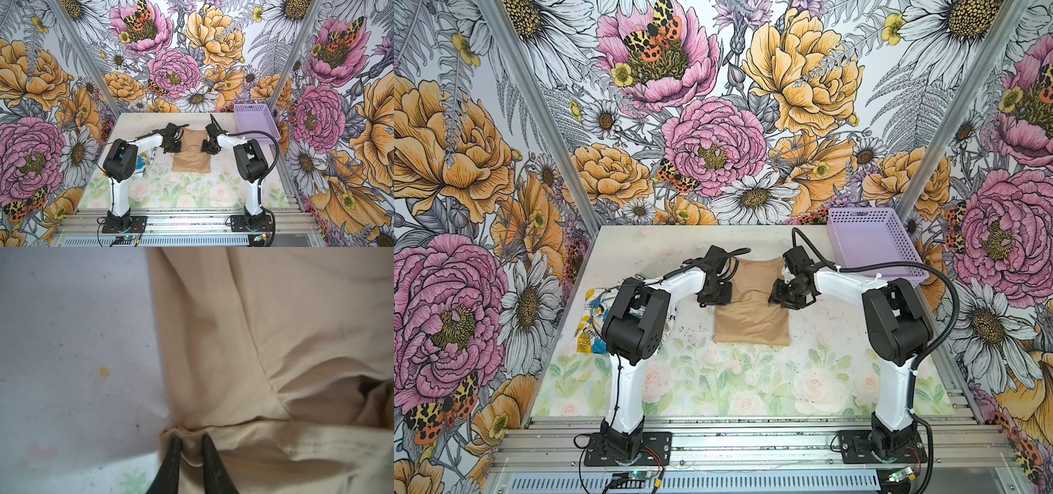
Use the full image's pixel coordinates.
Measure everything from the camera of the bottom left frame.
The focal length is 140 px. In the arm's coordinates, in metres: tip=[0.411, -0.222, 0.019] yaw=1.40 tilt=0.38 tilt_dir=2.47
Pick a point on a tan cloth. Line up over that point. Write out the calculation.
Tan cloth: at (212, 354)
Spot straight below the gripper: (190, 446)
Error right in the picture ~ 0.014 m
Error up in the picture ~ 0.058 m
Picture right, in the arm's axes = (cos(yaw), sin(yaw)) = (cos(1.40), sin(1.40)) = (0.170, 0.985)
Picture up, in the arm's axes = (-sin(yaw), cos(yaw)) = (-0.985, 0.170)
Move = error right * picture right + error up * picture up = 0.014 * (0.170, 0.985) + 0.058 * (-0.985, 0.170) = (-0.055, 0.024) m
Target = tip + move = (0.411, -0.222) + (-0.055, 0.024) = (0.356, -0.198) m
Length of the move = sqrt((-0.055)**2 + 0.024**2) = 0.060 m
Already lined up (within 0.02 m)? 0.060 >= 0.02, so no
